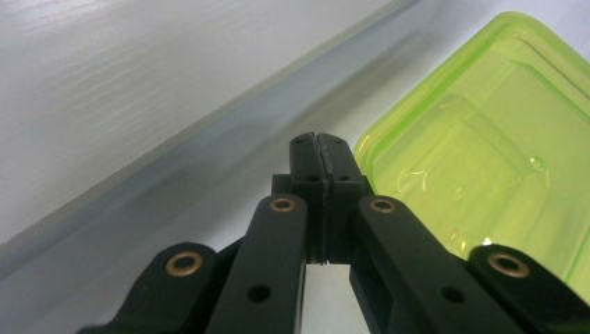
<question>How far does point (x=551, y=22) lie from the point of view of this shot?
a. 0.44 m
b. 0.25 m
c. 0.78 m</question>
<answer>b</answer>
<question>Give the depth of point (x=305, y=39) relative to the camera.
a. 0.16 m
b. 0.26 m</question>
<answer>a</answer>
<question>Estimate the distance from the camera to point (x=347, y=71).
a. 0.18 m
b. 0.03 m
c. 0.09 m
d. 0.05 m</question>
<answer>a</answer>
<question>In this picture, how far from the camera is point (x=235, y=114)?
a. 0.31 m
b. 0.15 m</question>
<answer>b</answer>
<question>Could you estimate how far point (x=351, y=25) is from the camera?
a. 0.18 m
b. 0.08 m</question>
<answer>a</answer>
<question>How far is point (x=202, y=20) away from point (x=551, y=22)?
a. 0.06 m
b. 0.13 m
c. 0.28 m
d. 0.62 m</question>
<answer>c</answer>
<question>Depth of point (x=411, y=81) from the viewer?
a. 0.19 m
b. 0.09 m</question>
<answer>a</answer>
<question>what is distance of point (x=202, y=20) to the camera
a. 0.15 m
b. 0.26 m</question>
<answer>a</answer>
